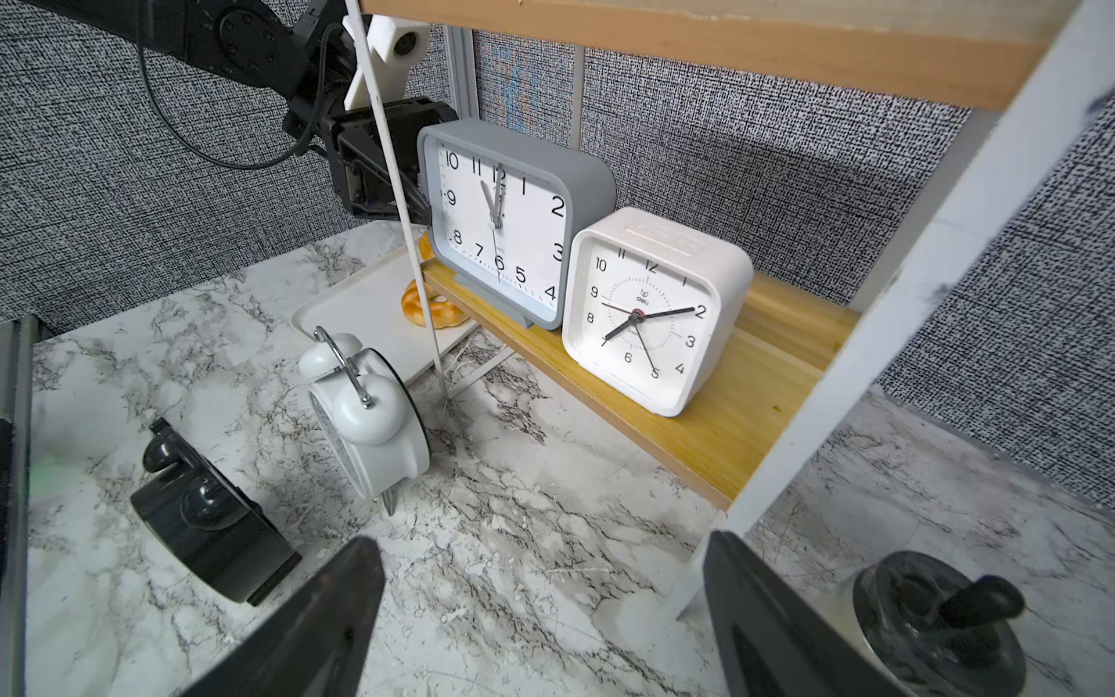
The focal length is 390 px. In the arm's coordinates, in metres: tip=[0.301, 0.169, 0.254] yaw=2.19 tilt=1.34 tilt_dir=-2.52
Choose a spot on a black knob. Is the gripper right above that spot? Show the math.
Black knob: at (985, 602)
Spot straight below the gripper: below the image
Offset right in the image ≈ 0.208 m
Offset up in the image ≈ 0.028 m
Image right, in the arm's axes = (cos(yaw), sin(yaw)) = (cos(2.19), sin(2.19)) = (-0.580, 0.814)
Image up, in the arm's axes = (-sin(yaw), cos(yaw)) = (-0.814, -0.580)
Move = offset right × image right + offset up × image up = 0.208 × (-0.580, 0.814) + 0.028 × (-0.814, -0.580) = (-0.143, 0.153) m
New position = tip + move = (0.301, 0.169) + (-0.143, 0.153) = (0.158, 0.322) m
Length of the move = √((-0.143)² + 0.153²) = 0.209 m
Lined up (within 0.02 m)? 0.209 ≥ 0.02, so no
